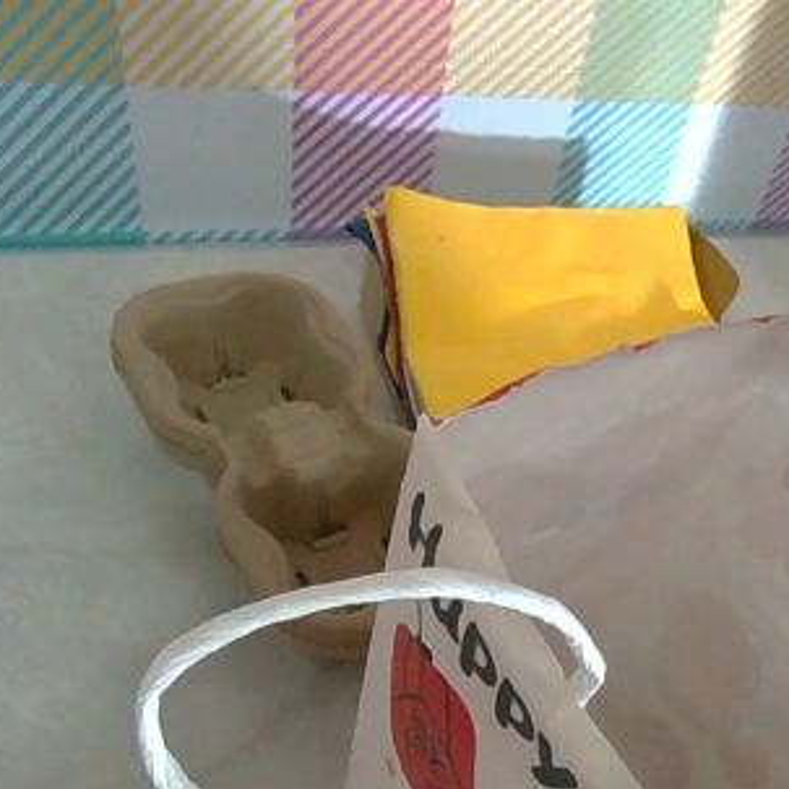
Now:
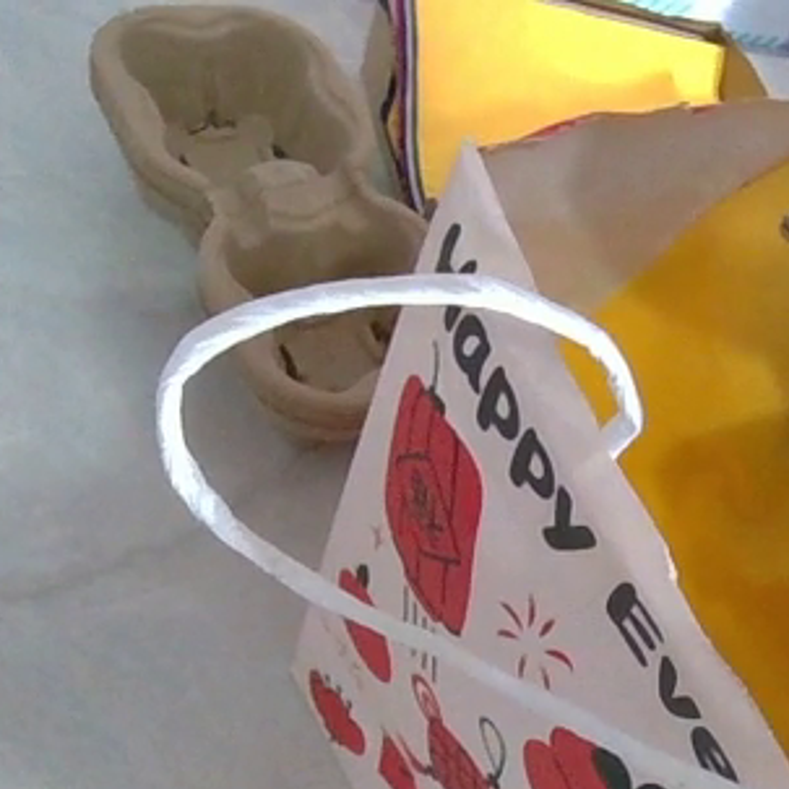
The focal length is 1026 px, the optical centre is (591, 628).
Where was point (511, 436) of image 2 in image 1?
[491, 683]
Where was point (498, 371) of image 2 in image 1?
[471, 625]
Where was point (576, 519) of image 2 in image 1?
[558, 762]
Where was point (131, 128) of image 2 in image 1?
[148, 394]
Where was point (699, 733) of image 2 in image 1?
out of view
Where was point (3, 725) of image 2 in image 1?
out of view
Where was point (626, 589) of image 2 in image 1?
out of view
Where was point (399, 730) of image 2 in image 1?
out of view
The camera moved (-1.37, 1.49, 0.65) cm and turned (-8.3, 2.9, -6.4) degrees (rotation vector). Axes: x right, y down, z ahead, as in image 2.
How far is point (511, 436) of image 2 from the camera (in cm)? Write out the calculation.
Match in image 1: (491, 683)
Lens distortion: small
Without the rotation = (491, 683) rotated by (8.3, -2.9, 6.4) degrees = (441, 520)
Parallax in y = 520 − 436 = 84 px
Pixels from centre = 520 − 628 = -108 px
Depth = (focal length × move down − pixels from centre × move ahead) ÷ parallax = (1026 × 1.49 − (-108) × 0.65) ÷ 84 = (1528.74 − (-70.2)) ÷ 84 = 1598.94 ÷ 84 = 19.0 cm
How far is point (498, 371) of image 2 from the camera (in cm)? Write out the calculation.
Match in image 1: (471, 625)
Lens distortion: small
Without the rotation = (471, 625) rotated by (8.3, -2.9, 6.4) degrees = (426, 458)
Parallax in y = 458 − 371 = 87 px
Pixels from centre = 458 − 628 = -170 px
Depth = (focal length × move down − pixels from centre × move ahead) ÷ parallax = (1026 × 1.49 − (-170) × 0.65) ÷ 87 = (1528.74 − (-110.5)) ÷ 87 = 1639.24 ÷ 87 = 18.8 cm
